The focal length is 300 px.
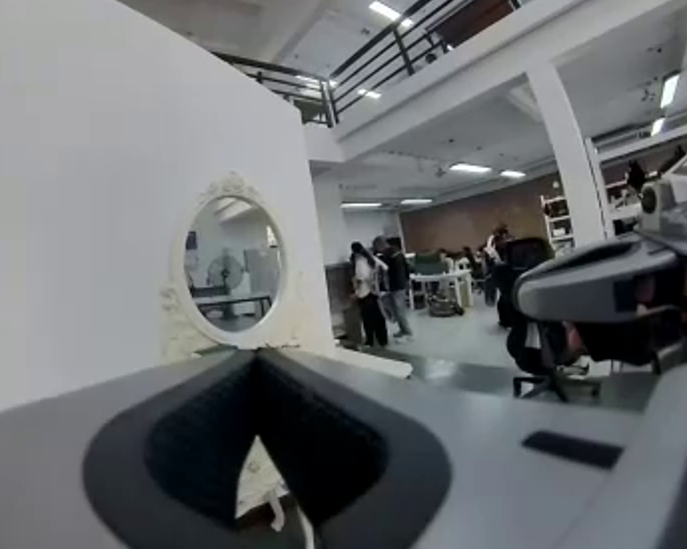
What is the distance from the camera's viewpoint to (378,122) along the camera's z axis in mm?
3577

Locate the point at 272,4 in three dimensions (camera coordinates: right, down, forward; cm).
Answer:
(-97.6, -482.7, 400.3)

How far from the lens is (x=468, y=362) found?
3.648 metres

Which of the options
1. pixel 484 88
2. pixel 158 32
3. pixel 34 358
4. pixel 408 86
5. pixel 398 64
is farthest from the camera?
pixel 398 64

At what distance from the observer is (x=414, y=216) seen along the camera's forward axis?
7471mm

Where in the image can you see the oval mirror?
[234,266]

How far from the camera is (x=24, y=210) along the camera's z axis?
643mm

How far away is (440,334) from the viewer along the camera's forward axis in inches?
200.25

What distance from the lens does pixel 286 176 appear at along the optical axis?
140.3cm

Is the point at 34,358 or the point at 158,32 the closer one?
the point at 34,358

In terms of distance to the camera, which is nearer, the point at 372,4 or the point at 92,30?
the point at 92,30

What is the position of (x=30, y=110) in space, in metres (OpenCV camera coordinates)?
(-1.119, -0.563, 0.603)

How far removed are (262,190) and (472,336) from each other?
14.118 ft

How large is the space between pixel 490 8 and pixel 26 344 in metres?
4.473

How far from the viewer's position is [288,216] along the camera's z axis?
1.398 metres

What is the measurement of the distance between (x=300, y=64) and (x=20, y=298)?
6.145 meters

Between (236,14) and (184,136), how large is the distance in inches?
205.84

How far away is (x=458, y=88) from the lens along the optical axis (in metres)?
2.646
